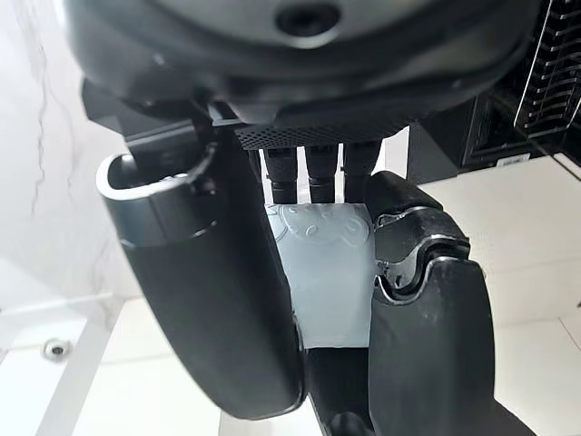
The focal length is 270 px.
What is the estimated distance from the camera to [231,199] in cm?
6.1

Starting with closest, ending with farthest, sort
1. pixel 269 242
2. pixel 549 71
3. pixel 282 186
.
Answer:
pixel 269 242, pixel 282 186, pixel 549 71

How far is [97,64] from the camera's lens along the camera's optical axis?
47mm

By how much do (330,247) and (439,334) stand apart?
40mm

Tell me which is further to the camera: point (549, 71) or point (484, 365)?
point (549, 71)

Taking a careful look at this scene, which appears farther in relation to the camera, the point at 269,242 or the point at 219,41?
the point at 269,242

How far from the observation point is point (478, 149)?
0.51 meters

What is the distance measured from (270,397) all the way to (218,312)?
0.03 metres

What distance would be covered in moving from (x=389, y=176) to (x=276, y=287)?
6.1 centimetres

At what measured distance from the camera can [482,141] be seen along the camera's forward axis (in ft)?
1.65

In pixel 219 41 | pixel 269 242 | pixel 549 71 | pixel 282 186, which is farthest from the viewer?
pixel 549 71

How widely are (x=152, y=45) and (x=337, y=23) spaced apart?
0.03 m

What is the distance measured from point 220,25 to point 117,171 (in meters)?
0.04

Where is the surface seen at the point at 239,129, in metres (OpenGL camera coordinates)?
(-0.013, 0.026, -0.073)

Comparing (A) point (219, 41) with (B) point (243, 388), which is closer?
(A) point (219, 41)

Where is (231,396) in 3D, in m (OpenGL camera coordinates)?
(-0.016, -0.048, -0.077)

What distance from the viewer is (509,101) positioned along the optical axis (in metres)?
0.46

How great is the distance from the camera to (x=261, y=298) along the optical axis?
0.229ft

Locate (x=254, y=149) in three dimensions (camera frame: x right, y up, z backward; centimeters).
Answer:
(-1.2, 2.8, -9.8)

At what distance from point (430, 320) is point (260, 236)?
0.05 meters

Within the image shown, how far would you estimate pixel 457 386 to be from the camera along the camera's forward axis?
74 millimetres

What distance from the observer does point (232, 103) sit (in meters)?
0.06

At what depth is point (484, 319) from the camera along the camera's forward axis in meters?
0.08
